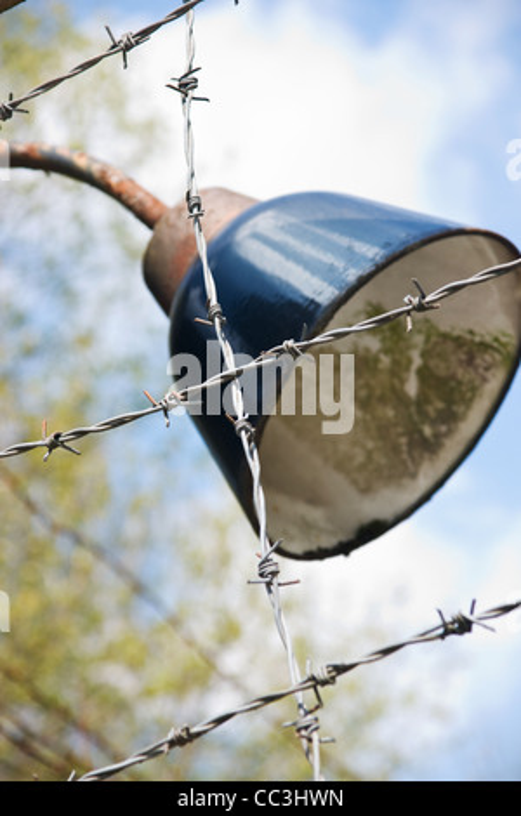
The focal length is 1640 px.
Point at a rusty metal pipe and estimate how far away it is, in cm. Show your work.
Location: (89, 176)
Edges: (11, 143), (165, 210)
Apparent size = sqrt((165 - 11)**2 + (210 - 143)**2) = 168 px
Physical size ~ 17.0 cm
Depth = focal length * physical size / apparent size = 1640 * 17.0 / 168 = 166.0 cm
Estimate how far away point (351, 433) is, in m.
1.463
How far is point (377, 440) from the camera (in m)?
1.456
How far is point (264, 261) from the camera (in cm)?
138.5
